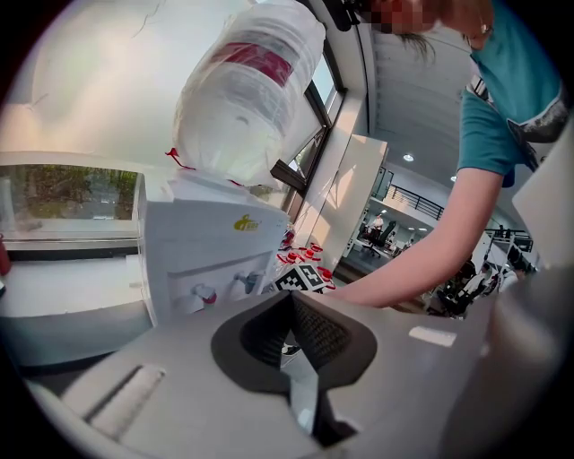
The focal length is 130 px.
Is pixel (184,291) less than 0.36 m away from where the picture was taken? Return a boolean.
true
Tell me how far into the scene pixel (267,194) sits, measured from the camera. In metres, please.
1.71
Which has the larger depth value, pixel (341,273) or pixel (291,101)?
pixel (341,273)
